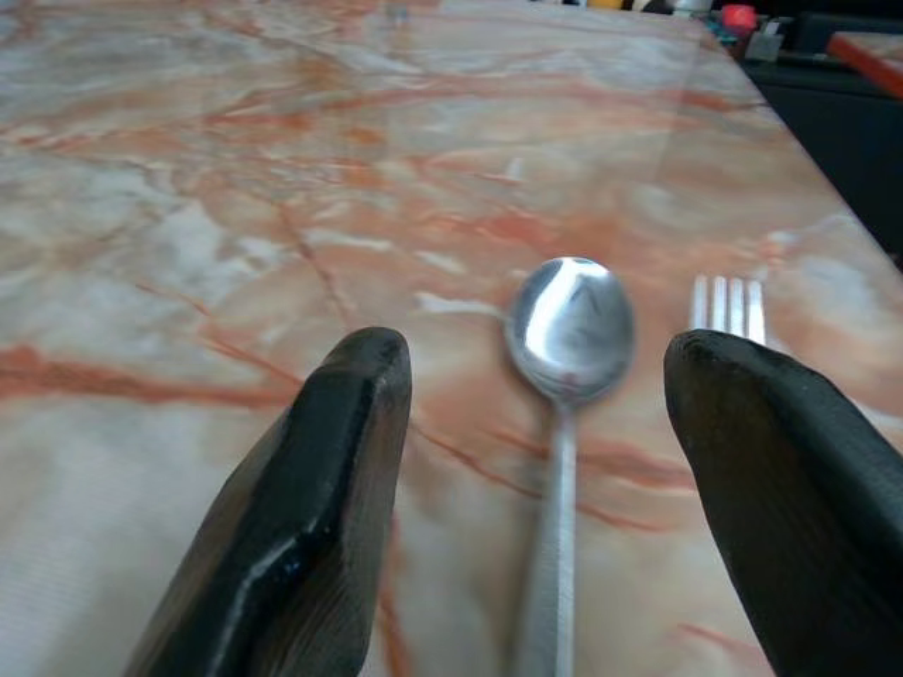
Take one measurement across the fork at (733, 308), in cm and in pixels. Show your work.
Physical span: about 2.6 cm
Edges: (692, 303), (764, 312)
Apparent span = sqrt((764 - 692)^2 + (312 - 303)^2) = 73 px
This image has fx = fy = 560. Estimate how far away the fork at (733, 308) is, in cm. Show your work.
Distance = focal length * physical span / apparent span = 560 * 2.6 / 73 = 19.9 cm
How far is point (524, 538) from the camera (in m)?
0.127
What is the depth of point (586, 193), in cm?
27.6
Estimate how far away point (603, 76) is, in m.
0.452
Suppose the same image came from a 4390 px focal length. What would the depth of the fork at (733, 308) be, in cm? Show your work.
Distance = focal length * physical span / apparent span = 4390 * 2.6 / 73 = 156.4 cm
